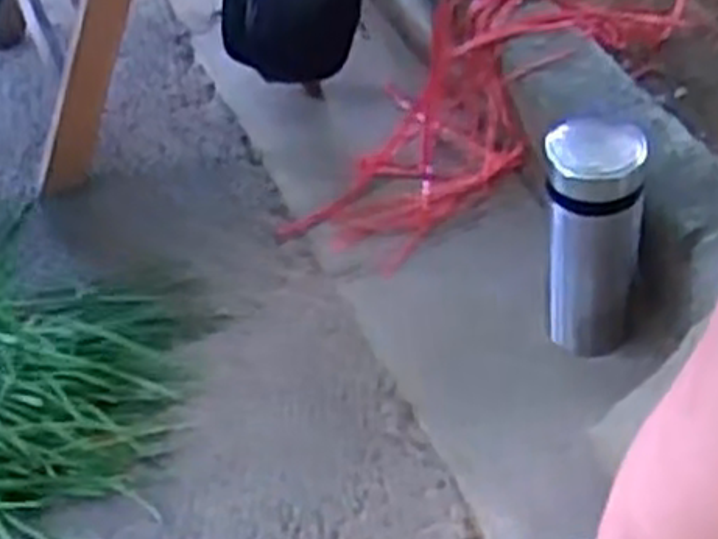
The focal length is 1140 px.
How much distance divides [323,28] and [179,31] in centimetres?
34.5

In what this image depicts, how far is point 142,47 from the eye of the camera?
1.480 m

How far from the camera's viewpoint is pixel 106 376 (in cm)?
110.8

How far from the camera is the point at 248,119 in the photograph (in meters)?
1.359

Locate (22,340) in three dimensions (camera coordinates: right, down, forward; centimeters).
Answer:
(-32.2, 6.8, 113.1)

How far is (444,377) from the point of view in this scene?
3.522 ft

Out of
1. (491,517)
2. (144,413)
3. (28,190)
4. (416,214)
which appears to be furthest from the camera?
(28,190)

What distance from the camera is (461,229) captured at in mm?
1179

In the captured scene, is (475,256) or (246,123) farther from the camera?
(246,123)

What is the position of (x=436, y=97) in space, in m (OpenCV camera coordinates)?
(0.087, -0.192, 1.265)

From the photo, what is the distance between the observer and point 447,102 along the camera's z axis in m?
1.264

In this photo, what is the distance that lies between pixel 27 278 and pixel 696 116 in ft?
2.341

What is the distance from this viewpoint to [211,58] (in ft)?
4.761

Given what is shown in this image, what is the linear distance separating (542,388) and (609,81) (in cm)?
31.1

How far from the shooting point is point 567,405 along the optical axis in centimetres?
103.3

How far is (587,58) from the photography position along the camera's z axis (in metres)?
1.102

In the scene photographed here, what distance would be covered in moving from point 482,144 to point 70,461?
1.774ft

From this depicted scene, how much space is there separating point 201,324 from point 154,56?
0.470m

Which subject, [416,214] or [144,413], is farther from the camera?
[416,214]

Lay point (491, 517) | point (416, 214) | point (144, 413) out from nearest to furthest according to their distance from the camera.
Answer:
point (491, 517), point (144, 413), point (416, 214)

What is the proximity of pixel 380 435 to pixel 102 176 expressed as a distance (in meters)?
0.497

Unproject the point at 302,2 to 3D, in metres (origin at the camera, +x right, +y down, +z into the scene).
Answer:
(-0.059, -0.284, 1.217)

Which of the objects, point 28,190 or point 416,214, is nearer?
point 416,214
